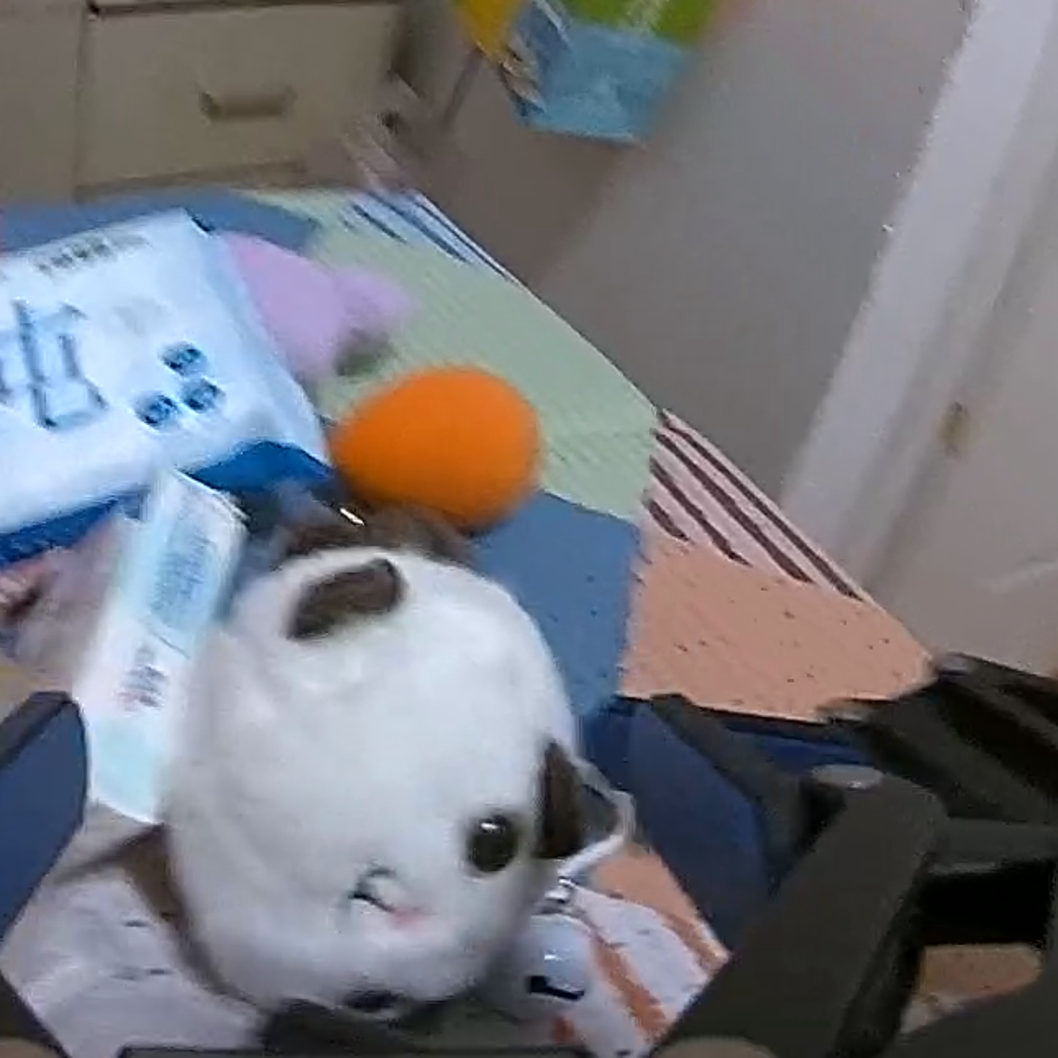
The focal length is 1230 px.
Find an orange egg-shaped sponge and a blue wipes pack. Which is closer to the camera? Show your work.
Orange egg-shaped sponge: pixel (440, 442), depth ≈ 28.8 cm
Blue wipes pack: pixel (23, 401), depth ≈ 25.5 cm
Comparison: 25.5 < 28.8
Closer to the camera: blue wipes pack
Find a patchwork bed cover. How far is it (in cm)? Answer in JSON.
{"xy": [760, 632], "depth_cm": 29.6}
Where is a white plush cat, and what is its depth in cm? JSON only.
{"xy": [369, 779], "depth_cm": 16.5}
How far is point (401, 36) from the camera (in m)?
1.258
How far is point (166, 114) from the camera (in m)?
1.170
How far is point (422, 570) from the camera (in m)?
0.187
